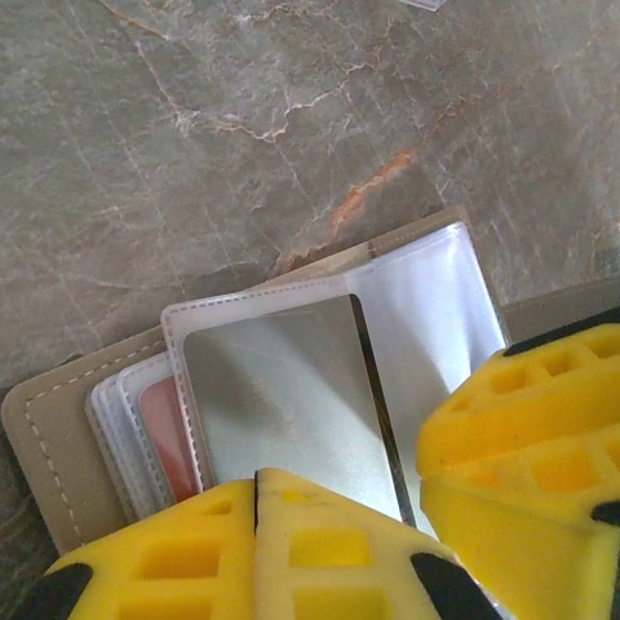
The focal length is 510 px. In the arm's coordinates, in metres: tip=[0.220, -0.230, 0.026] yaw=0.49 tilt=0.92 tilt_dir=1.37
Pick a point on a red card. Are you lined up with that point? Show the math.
Red card: at (165, 433)
Going straight down, the gripper lands at: (213, 490)
Offset right in the picture ≈ -0.013 m
Offset up in the picture ≈ 0.012 m
Picture right, in the arm's axes = (cos(yaw), sin(yaw)) = (cos(0.49), sin(0.49)) = (0.882, 0.471)
Picture up, in the arm's axes = (-sin(yaw), cos(yaw)) = (-0.471, 0.882)
Move = offset right · picture right + offset up · picture up = -0.013 · (0.882, 0.471) + 0.012 · (-0.471, 0.882) = (-0.017, 0.004) m
New position = tip + move = (0.220, -0.230) + (-0.017, 0.004) = (0.203, -0.226) m
Distance to move = √((-0.017)² + 0.004²) = 0.017 m
Lined up (within 0.02 m)? 0.017 < 0.02, so yes
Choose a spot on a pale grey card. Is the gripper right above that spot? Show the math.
Pale grey card: at (278, 401)
Going straight down, the gripper lands at: (213, 490)
Offset right in the picture ≈ 0.014 m
Offset up in the picture ≈ 0.018 m
Picture right, in the arm's axes = (cos(yaw), sin(yaw)) = (cos(0.49), sin(0.49)) = (0.882, 0.471)
Picture up, in the arm's axes = (-sin(yaw), cos(yaw)) = (-0.471, 0.882)
Move = offset right · picture right + offset up · picture up = 0.014 · (0.882, 0.471) + 0.018 · (-0.471, 0.882) = (0.004, 0.022) m
New position = tip + move = (0.220, -0.230) + (0.004, 0.022) = (0.224, -0.208) m
Distance to move = √(0.004² + 0.022²) = 0.022 m
Lined up (within 0.02 m)? 0.022 ≥ 0.02, so no
